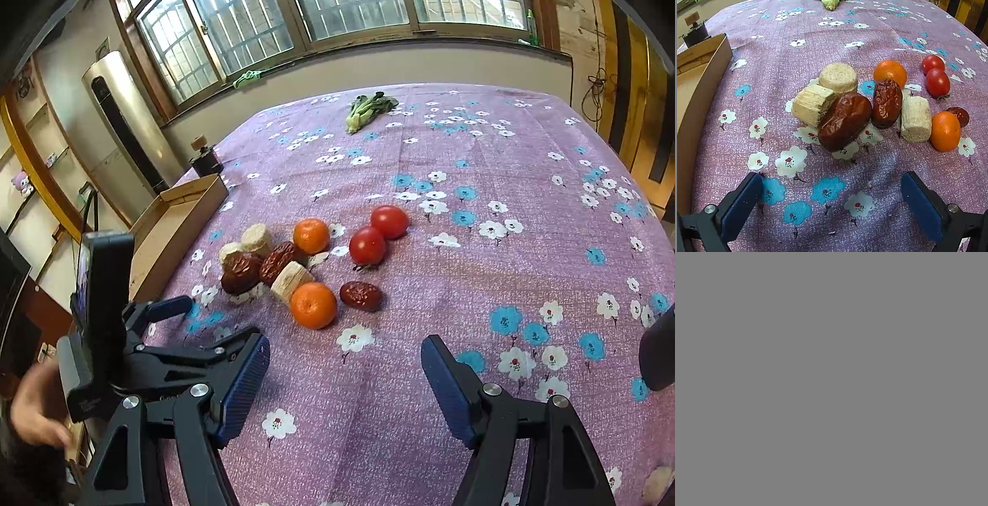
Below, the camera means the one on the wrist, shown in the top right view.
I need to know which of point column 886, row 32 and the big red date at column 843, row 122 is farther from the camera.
point column 886, row 32

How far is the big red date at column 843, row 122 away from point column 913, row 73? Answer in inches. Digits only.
5.0

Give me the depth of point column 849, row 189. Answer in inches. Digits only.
4.2

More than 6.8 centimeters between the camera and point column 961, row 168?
yes

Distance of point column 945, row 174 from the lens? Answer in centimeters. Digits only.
11.0

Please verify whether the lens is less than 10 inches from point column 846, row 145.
yes

